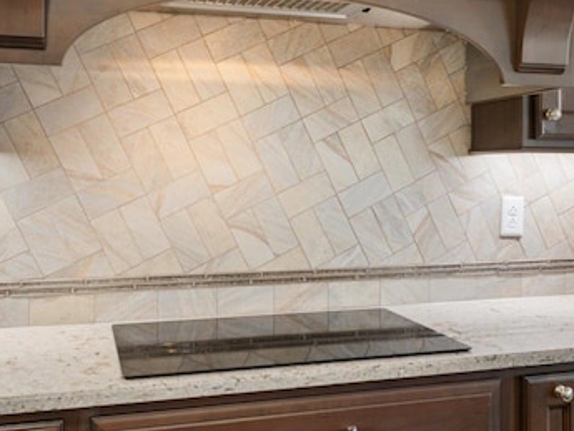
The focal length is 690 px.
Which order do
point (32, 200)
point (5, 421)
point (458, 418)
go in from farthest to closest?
point (32, 200) > point (458, 418) > point (5, 421)

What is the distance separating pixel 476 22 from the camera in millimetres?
1668

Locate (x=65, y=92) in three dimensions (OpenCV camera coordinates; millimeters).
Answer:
(-583, -326, 1814)

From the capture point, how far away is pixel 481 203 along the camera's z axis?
7.10ft

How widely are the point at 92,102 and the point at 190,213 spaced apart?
0.40 metres

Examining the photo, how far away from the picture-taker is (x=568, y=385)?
63.2 inches

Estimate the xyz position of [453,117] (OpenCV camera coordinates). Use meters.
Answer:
(0.52, -0.30, 2.12)

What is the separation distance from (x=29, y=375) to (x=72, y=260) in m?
0.49

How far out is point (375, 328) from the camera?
1782 mm

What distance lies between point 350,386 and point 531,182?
1088 mm

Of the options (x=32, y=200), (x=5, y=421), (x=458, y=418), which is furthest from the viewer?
(x=32, y=200)

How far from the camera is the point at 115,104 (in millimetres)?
1850

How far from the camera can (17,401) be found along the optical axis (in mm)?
1278

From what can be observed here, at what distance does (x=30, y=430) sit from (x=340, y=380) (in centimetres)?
59

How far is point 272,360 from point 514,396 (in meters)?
0.56

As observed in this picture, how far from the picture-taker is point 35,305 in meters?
1.83

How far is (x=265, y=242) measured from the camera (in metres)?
1.98

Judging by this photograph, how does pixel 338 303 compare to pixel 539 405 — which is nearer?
pixel 539 405

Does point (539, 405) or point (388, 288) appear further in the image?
point (388, 288)

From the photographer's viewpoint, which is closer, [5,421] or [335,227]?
[5,421]

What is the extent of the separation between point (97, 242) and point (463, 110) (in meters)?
1.16

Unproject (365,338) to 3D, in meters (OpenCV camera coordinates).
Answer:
(0.19, 0.29, 1.68)

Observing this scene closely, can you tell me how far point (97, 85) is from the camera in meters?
1.84
